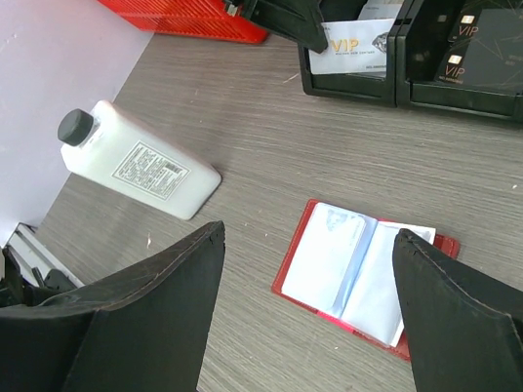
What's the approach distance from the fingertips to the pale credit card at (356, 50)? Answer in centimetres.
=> About 26.1 centimetres.
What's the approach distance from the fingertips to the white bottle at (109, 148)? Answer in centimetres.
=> About 18.7 centimetres.
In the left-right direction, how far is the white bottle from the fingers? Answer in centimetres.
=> Best guess: 20.0 centimetres left.
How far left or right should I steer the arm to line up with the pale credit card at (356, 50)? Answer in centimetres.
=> Around 4.4 centimetres right.
